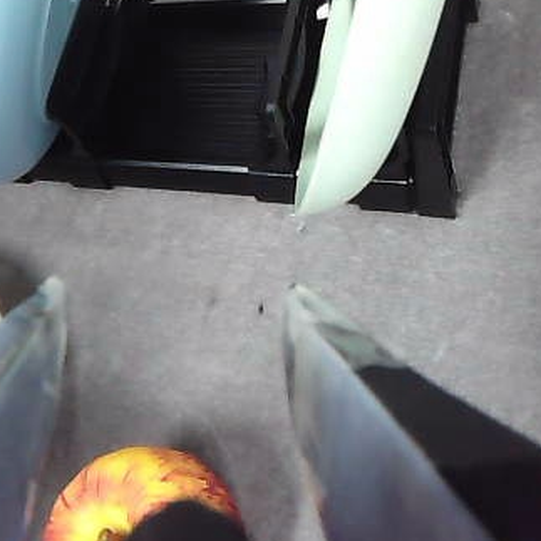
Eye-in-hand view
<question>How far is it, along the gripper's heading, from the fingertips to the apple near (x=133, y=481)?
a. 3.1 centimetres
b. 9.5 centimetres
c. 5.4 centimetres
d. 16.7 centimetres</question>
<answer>b</answer>
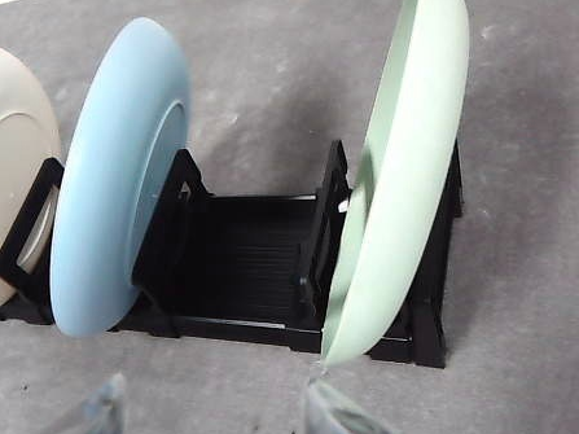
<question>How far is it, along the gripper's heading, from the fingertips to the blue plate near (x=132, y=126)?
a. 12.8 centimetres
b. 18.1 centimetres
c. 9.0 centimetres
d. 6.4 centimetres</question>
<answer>b</answer>
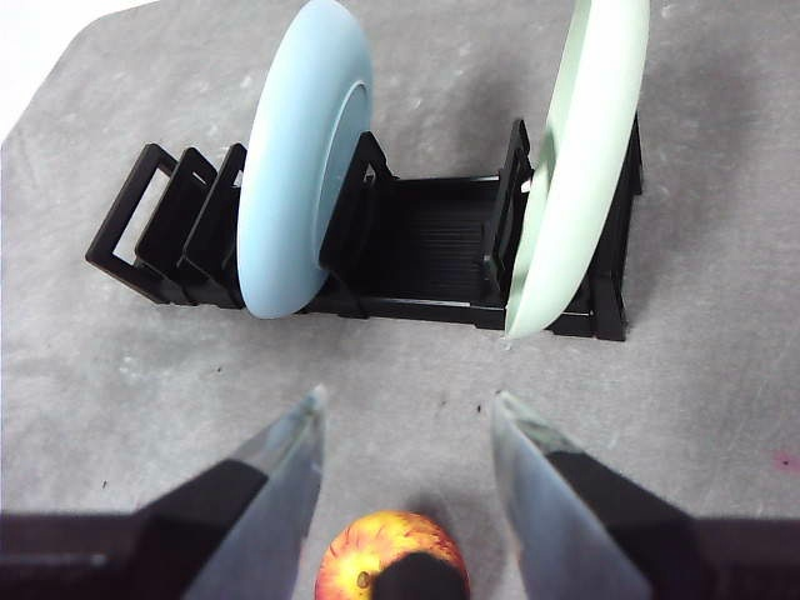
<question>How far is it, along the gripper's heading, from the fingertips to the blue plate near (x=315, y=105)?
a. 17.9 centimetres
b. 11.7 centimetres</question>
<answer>a</answer>
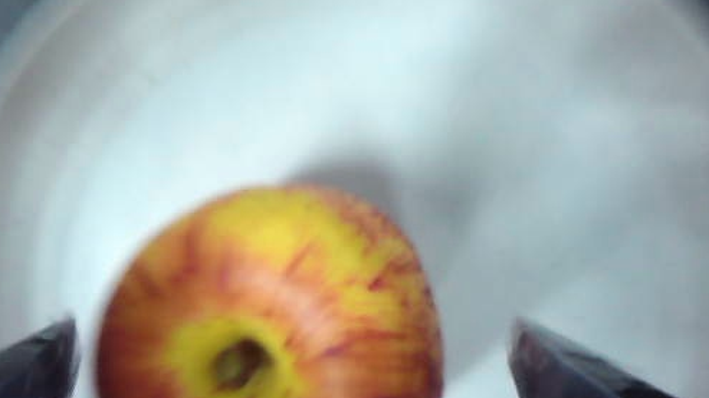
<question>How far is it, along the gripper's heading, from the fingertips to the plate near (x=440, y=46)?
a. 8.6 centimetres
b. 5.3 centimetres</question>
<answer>b</answer>
